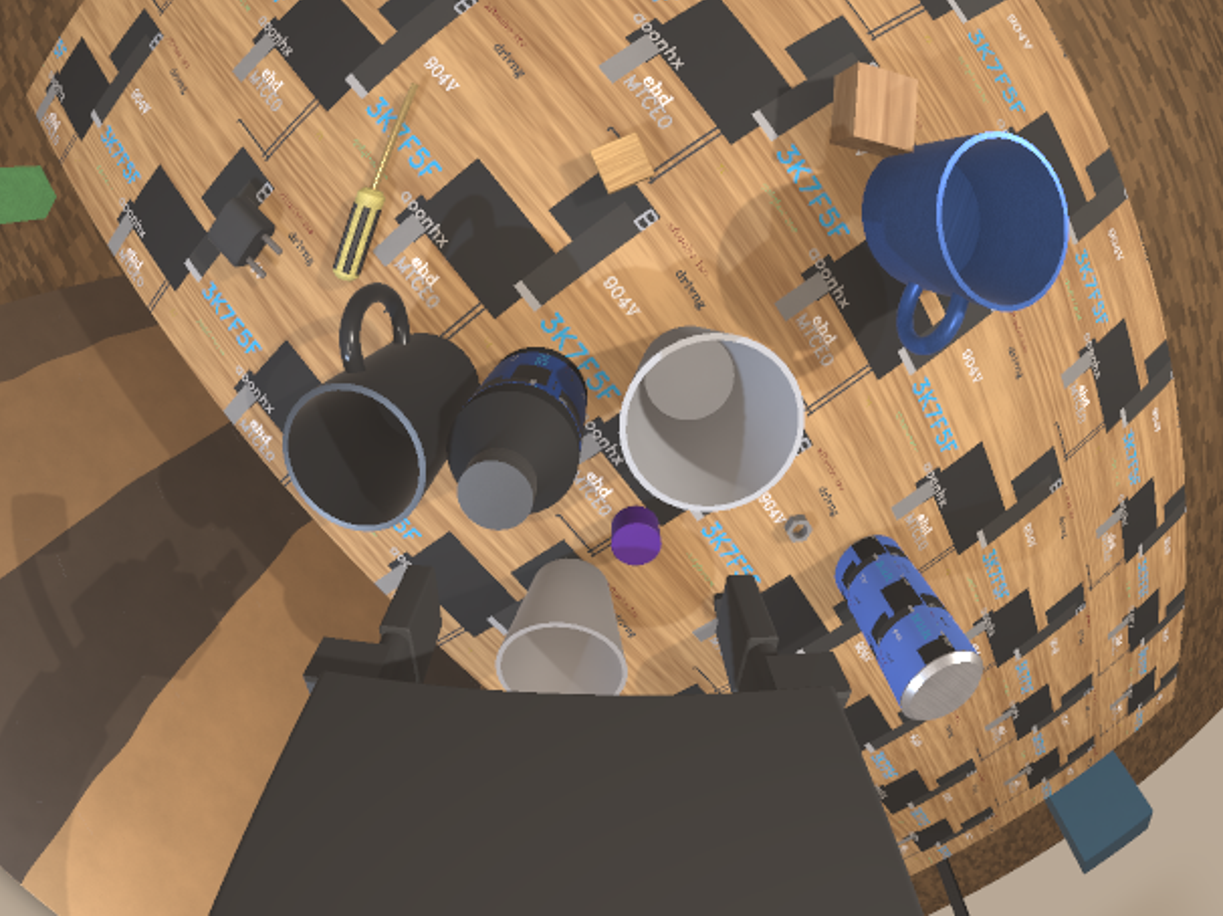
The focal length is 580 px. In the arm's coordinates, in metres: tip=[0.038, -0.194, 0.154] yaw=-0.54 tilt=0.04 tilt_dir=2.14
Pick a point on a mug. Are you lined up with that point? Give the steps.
Mug: at (364, 436)
Going straight down, the gripper lands at: (596, 404)
Error right in the image ~ -0.134 m
Error up in the image ~ -0.012 m
Image right, in the arm's axes = (cos(yaw), sin(yaw)) = (cos(-0.54), sin(-0.54)) = (0.858, -0.514)
Image up, in the arm's axes = (-sin(yaw), cos(yaw)) = (0.514, 0.858)
Move = error right * image right + error up * image up = -0.134 * (0.858, -0.514) + (-0.012) * (0.514, 0.858) = (-0.121, 0.059) m
New position = tip + move = (0.038, -0.194) + (-0.121, 0.059) = (-0.083, -0.135) m
Length of the move = sqrt((-0.121)**2 + 0.059**2) = 0.135 m
Lined up (within 0.02 m)? 0.135 >= 0.02, so no
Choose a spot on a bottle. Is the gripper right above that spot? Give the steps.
Bottle: at (519, 438)
Going straight down, the gripper lands at: (596, 404)
Error right in the image ~ -0.029 m
Error up in the image ~ 0.020 m, ignoring height (the point only appears below the landing spot because of the viewpoint)
Image right, in the arm's axes = (cos(yaw), sin(yaw)) = (cos(-0.54), sin(-0.54)) = (0.858, -0.514)
Image up, in the arm's axes = (-sin(yaw), cos(yaw)) = (0.514, 0.858)
Move = error right * image right + error up * image up = -0.029 * (0.858, -0.514) + 0.020 * (0.514, 0.858) = (-0.015, 0.032) m
New position = tip + move = (0.038, -0.194) + (-0.015, 0.032) = (0.023, -0.162) m
Length of the move = sqrt((-0.015)**2 + 0.032**2) = 0.035 m
Lined up (within 0.02 m)? 0.035 >= 0.02, so no
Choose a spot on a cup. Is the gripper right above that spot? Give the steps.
Cup: at (711, 420)
Going straight down, the gripper lands at: (596, 404)
Error right in the image ~ 0.067 m
Error up in the image ~ -0.003 m
Image right, in the arm's axes = (cos(yaw), sin(yaw)) = (cos(-0.54), sin(-0.54)) = (0.858, -0.514)
Image up, in the arm's axes = (-sin(yaw), cos(yaw)) = (0.514, 0.858)
Move = error right * image right + error up * image up = 0.067 * (0.858, -0.514) + (-0.003) * (0.514, 0.858) = (0.056, -0.037) m
New position = tip + move = (0.038, -0.194) + (0.056, -0.037) = (0.094, -0.231) m
Length of the move = sqrt(0.056**2 + (-0.037)**2) = 0.067 m
Lined up (within 0.02 m)? 0.067 >= 0.02, so no
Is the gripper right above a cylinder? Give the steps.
Cylinder: at (636, 535)
Going straight down, the gripper lands at: (596, 404)
Error right in the image ~ 0.027 m
Error up in the image ~ -0.075 m
Image right, in the arm's axes = (cos(yaw), sin(yaw)) = (cos(-0.54), sin(-0.54)) = (0.858, -0.514)
Image up, in the arm's axes = (-sin(yaw), cos(yaw)) = (0.514, 0.858)
Move = error right * image right + error up * image up = 0.027 * (0.858, -0.514) + (-0.075) * (0.514, 0.858) = (-0.015, -0.078) m
New position = tip + move = (0.038, -0.194) + (-0.015, -0.078) = (0.023, -0.272) m
Length of the move = sqrt((-0.015)**2 + (-0.078)**2) = 0.079 m
Lined up (within 0.02 m)? 0.079 >= 0.02, so no
